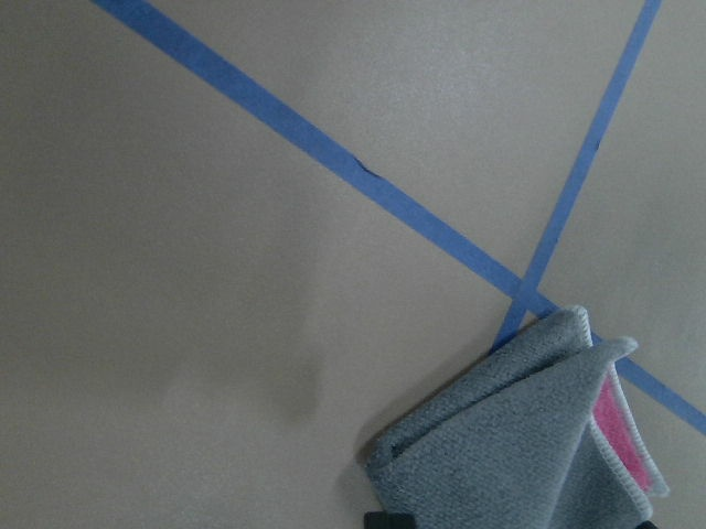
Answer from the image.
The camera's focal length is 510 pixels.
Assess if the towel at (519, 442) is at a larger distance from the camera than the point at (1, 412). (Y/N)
Y
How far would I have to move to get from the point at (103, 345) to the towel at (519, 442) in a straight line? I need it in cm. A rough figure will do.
16
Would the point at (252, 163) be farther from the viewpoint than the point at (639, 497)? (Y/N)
N
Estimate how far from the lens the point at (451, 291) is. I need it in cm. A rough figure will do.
22
